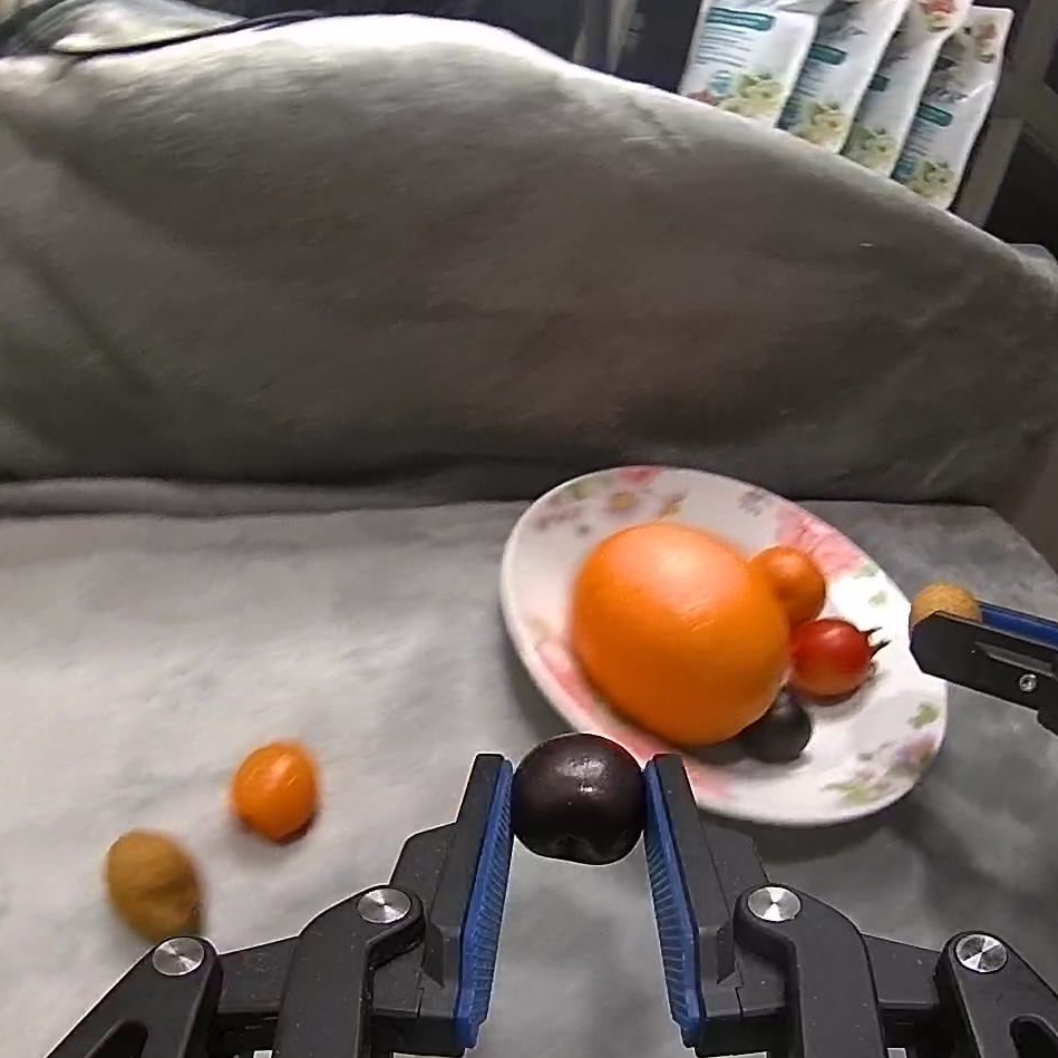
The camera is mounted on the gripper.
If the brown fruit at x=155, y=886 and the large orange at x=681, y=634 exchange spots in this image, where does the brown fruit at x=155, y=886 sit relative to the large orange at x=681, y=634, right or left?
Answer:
Right.
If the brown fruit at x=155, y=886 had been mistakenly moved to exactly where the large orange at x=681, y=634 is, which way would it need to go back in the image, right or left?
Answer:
Left.
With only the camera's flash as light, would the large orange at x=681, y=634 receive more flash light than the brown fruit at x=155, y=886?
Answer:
No.
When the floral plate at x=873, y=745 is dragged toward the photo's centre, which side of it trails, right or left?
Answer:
Right.
